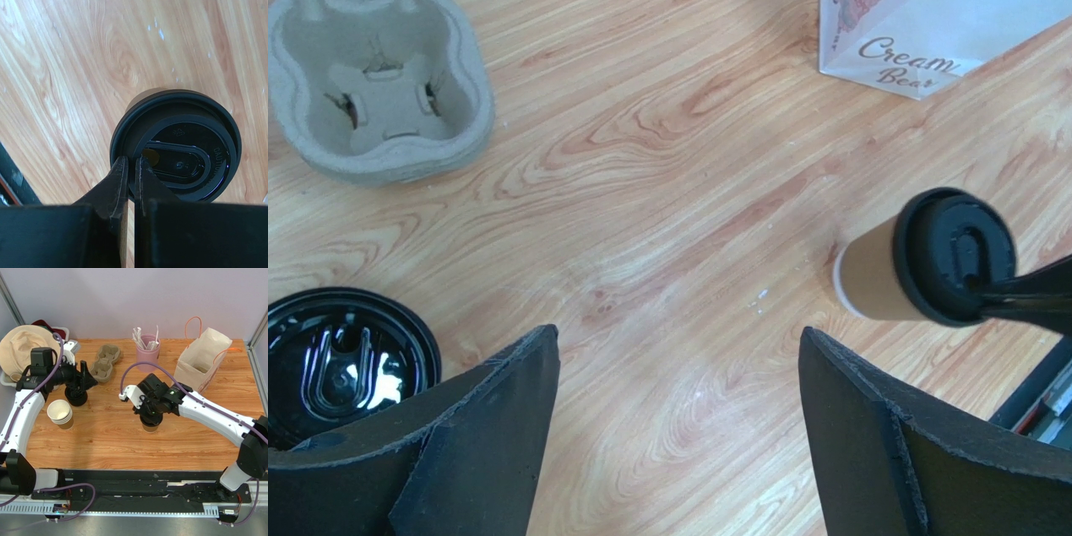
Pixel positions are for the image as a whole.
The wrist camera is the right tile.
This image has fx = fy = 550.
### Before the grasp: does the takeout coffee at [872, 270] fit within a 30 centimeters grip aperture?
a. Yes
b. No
a

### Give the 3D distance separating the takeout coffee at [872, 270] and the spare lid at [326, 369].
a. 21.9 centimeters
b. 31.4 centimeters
b

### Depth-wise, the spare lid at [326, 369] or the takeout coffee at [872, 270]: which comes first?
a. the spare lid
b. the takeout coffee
a

